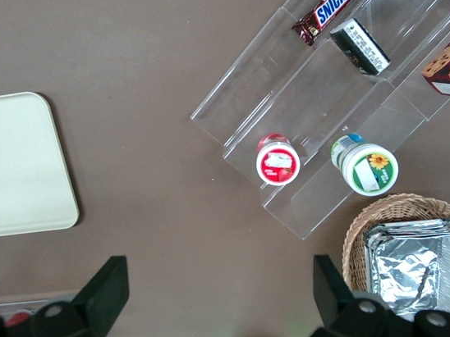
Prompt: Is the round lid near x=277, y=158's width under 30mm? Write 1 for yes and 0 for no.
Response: 0

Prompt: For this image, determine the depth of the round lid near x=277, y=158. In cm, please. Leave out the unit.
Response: 39.7

